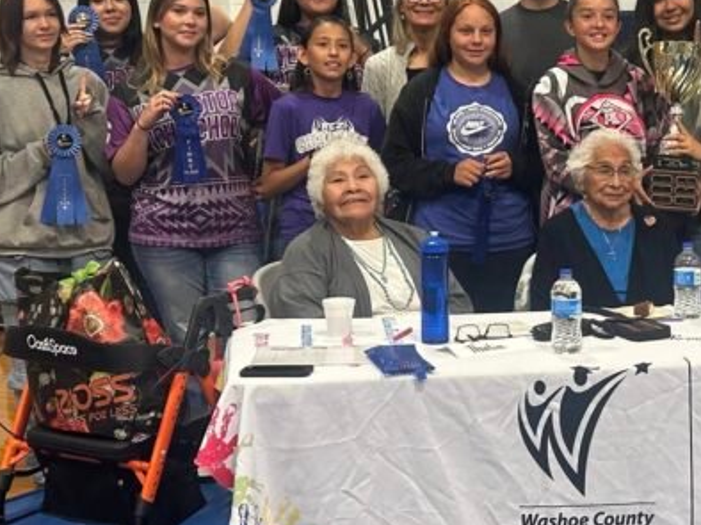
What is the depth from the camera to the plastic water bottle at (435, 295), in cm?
298.6
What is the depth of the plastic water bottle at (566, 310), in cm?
289.8
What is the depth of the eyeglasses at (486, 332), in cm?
308.7
